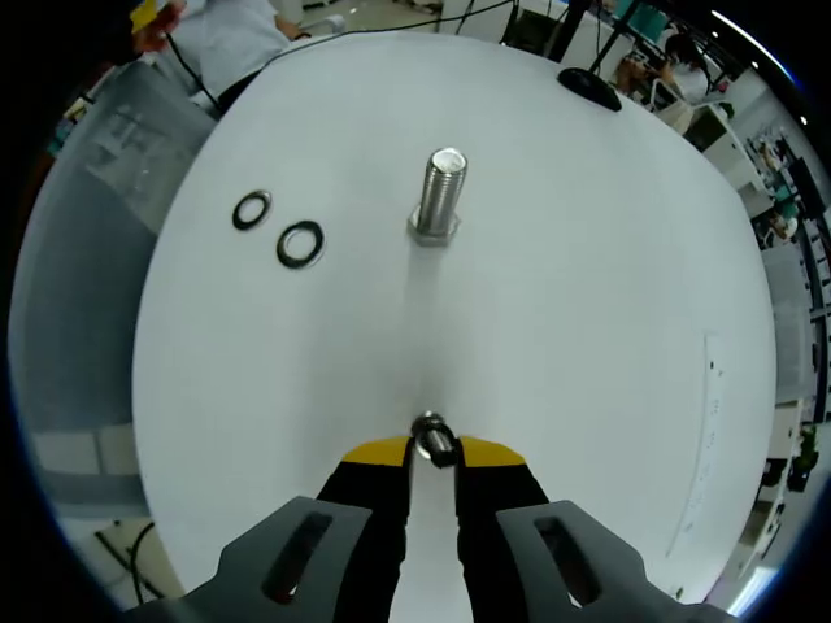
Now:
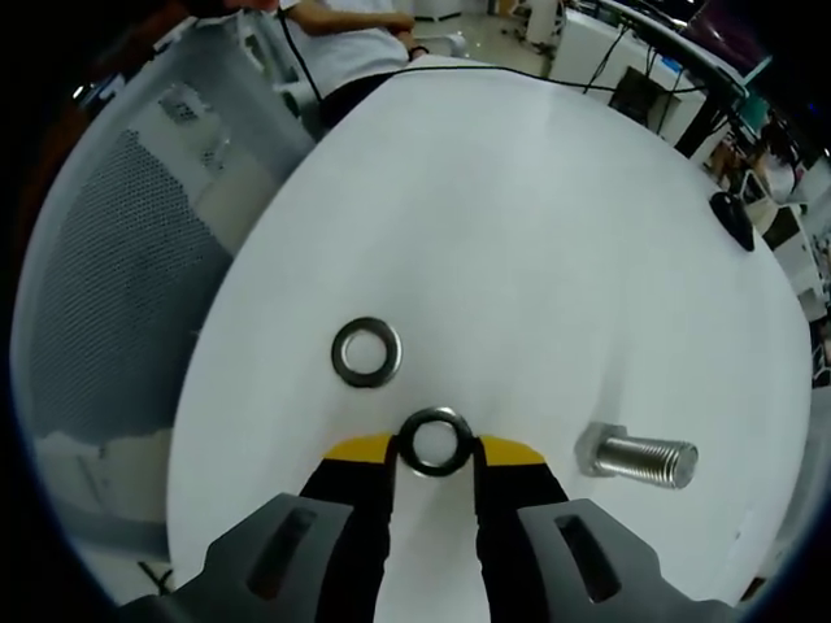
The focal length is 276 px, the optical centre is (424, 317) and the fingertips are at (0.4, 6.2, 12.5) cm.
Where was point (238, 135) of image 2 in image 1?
[160, 138]
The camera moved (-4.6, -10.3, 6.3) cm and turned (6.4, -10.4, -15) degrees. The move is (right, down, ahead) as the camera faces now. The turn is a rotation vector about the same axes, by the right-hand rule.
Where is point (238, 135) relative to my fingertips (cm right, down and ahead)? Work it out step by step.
In image 1: (160, 138)
Lens distortion: too large to triangulate
Depth by eye ≈ 13.8 cm
Right of the camera ≈ -14.1 cm
Down from the camera ≈ -13.9 cm
Offset = (right, down, depth) - fingertips = (-14.1, -13.9, 13.8) - (0.4, 6.2, 12.5) = (-14.5, -20.1, 1.3) cm
Between the fingers? no
